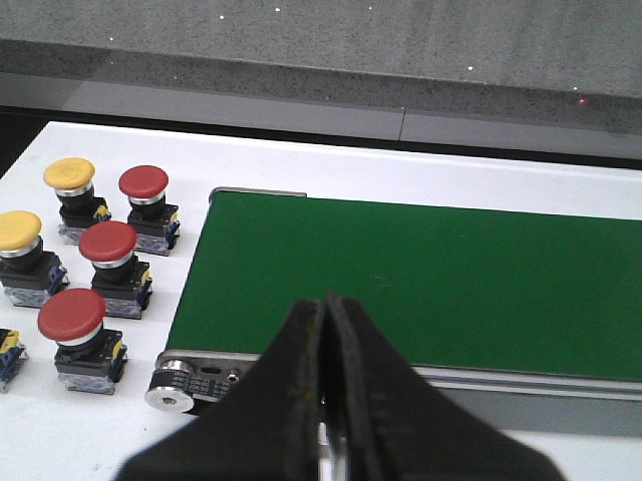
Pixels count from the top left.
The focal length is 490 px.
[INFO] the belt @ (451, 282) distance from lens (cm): 35
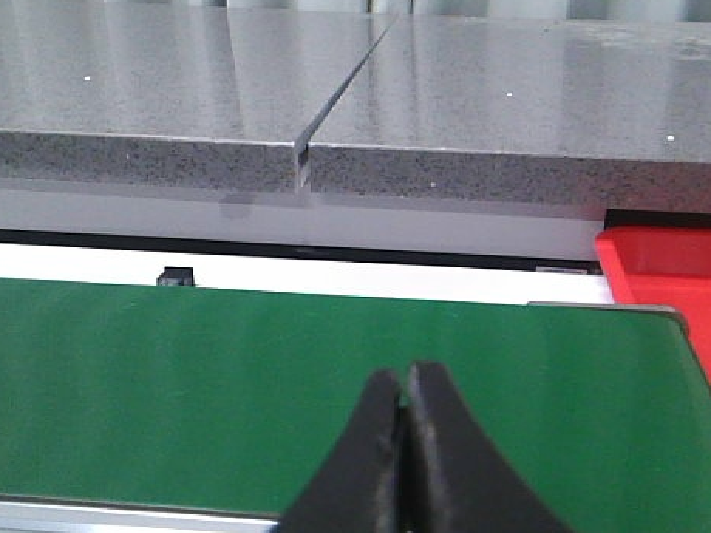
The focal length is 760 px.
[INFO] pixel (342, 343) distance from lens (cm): 36
